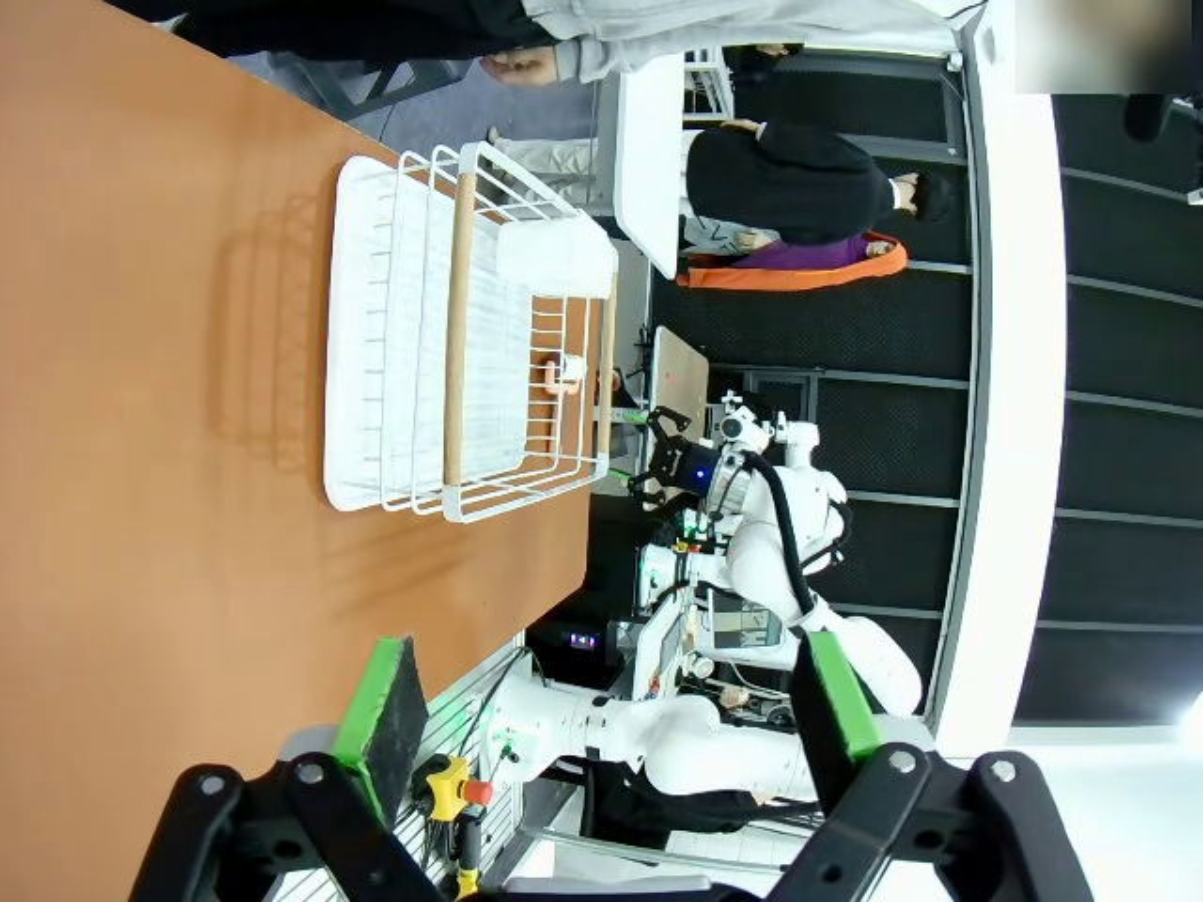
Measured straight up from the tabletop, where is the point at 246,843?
roughly 297 millimeters
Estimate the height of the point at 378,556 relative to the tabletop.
roughly 0 millimeters
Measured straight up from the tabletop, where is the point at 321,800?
roughly 311 millimeters
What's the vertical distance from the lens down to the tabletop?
roughly 383 millimeters
